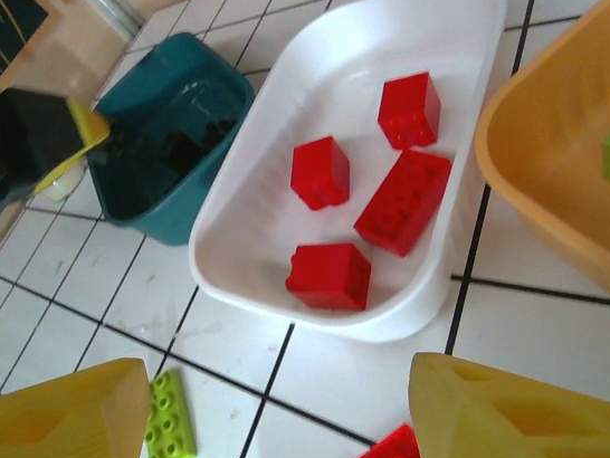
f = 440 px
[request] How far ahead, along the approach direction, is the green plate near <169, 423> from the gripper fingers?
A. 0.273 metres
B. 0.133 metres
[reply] B
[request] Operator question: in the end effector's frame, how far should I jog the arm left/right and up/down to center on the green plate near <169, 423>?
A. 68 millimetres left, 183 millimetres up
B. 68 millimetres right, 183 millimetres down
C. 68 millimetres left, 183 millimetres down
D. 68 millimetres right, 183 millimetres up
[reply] C
